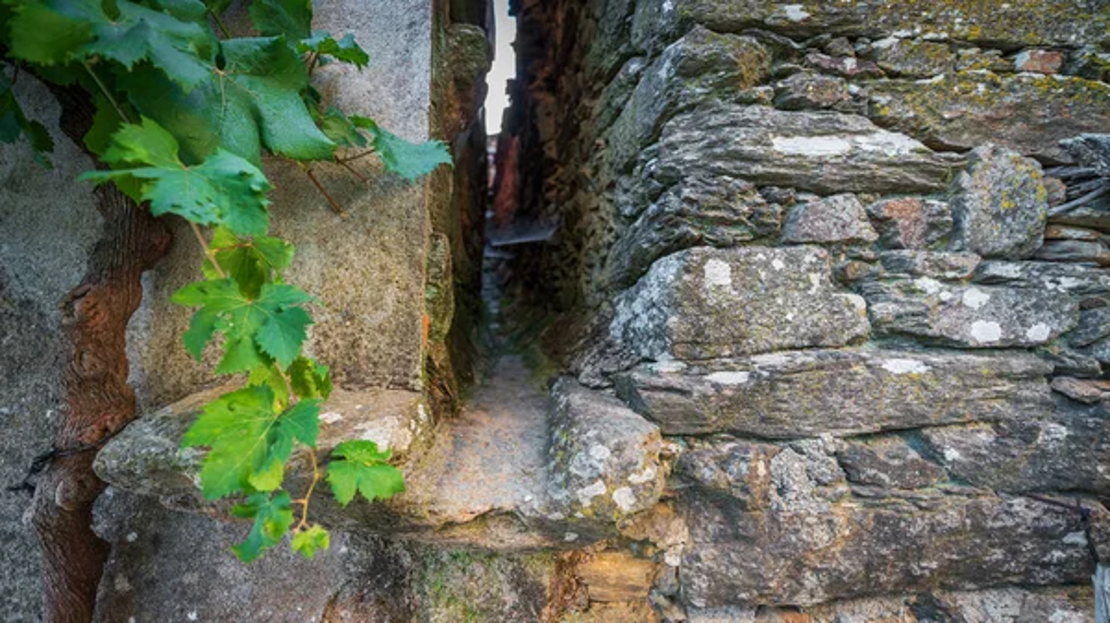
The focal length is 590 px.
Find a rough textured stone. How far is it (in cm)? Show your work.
Pixel: (838, 390)
Edge pixels: (624, 398), (1046, 387)
Size in pixels = sqrt((1046 - 624)^2 + (398 - 387)^2) = 422 px
Physical size: about 49.9 cm
Depth = focal length * physical size / size in pixels = 590 * 49.9 / 422 = 69.8 cm
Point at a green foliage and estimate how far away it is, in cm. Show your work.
Pixel: (363, 472)
Edge pixels: (330, 464), (404, 483)
Size in pixels = sqrt((404 - 330)^2 + (483 - 464)^2) = 76 px
Physical size: about 7.3 cm
Depth = focal length * physical size / size in pixels = 590 * 7.3 / 76 = 56.7 cm
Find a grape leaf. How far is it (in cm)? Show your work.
Pixel: (237, 104)
Edge pixels: (123, 87), (309, 111)
Size in pixels = sqrt((309 - 123)^2 + (111 - 87)^2) = 188 px
Physical size: about 18.6 cm
Depth = focal length * physical size / size in pixels = 590 * 18.6 / 188 = 58.4 cm
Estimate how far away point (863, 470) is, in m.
0.697
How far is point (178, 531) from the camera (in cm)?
72.8
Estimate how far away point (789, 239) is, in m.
0.715
